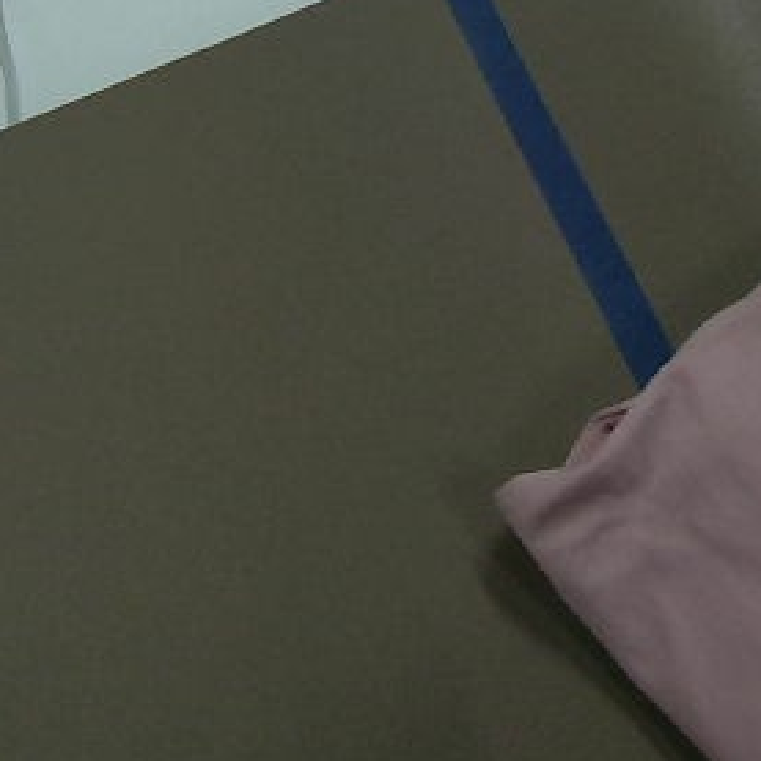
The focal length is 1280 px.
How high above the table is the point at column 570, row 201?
0.0 cm
